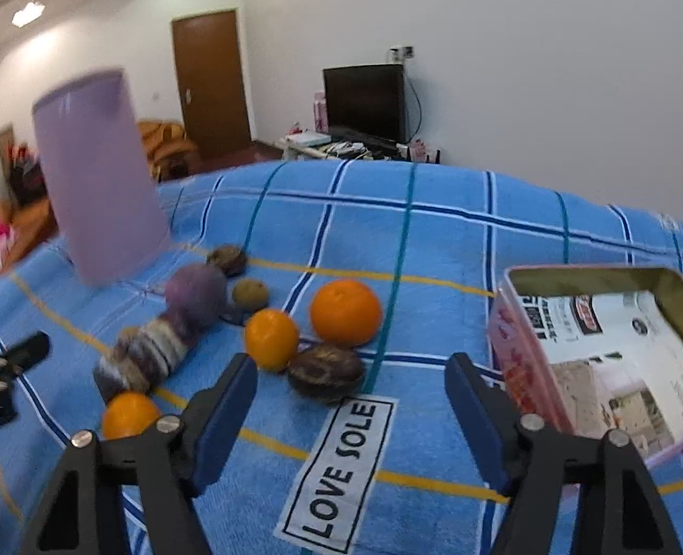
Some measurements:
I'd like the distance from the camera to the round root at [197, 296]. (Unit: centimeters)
20.9 cm
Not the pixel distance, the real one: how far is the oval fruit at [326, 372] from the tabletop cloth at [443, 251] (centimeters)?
16.3 cm
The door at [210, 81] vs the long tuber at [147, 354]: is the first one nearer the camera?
no
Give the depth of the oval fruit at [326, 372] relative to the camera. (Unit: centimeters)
16.5 cm
